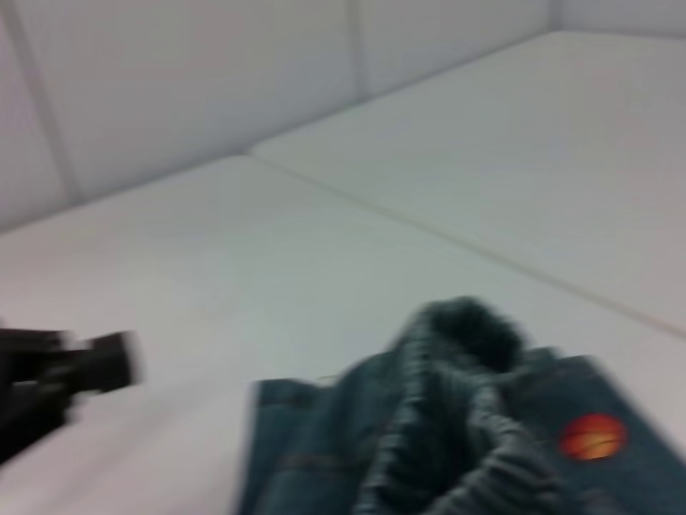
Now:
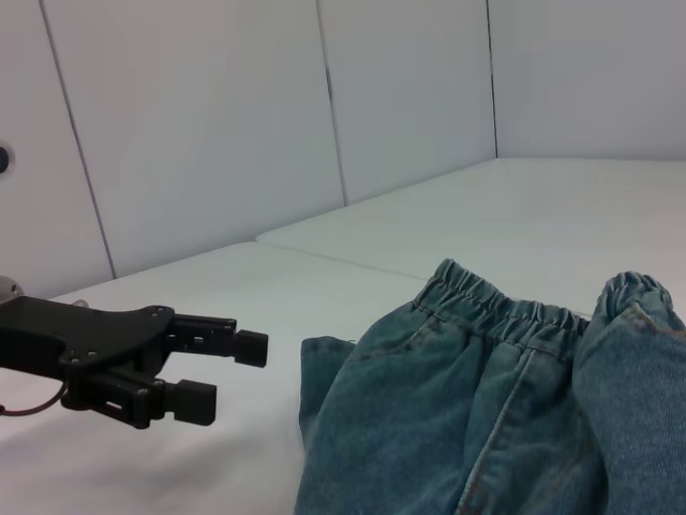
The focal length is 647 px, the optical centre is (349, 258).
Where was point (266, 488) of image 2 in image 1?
out of view
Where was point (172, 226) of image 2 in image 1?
[143, 135]
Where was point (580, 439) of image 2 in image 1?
out of view
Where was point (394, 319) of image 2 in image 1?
[377, 376]
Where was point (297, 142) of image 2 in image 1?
[299, 21]
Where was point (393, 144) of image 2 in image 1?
[424, 18]
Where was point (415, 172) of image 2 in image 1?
[450, 53]
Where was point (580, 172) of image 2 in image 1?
[659, 59]
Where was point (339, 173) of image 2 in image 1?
[353, 59]
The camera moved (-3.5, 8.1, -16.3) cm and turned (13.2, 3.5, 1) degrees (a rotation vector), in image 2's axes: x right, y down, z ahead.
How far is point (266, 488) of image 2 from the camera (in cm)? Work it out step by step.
Match in image 1: out of view, so can't triangulate
Estimated depth ≈ 38.8 cm
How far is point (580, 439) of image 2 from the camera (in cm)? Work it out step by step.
Match in image 1: out of view, so can't triangulate
Estimated depth ≈ 32.2 cm
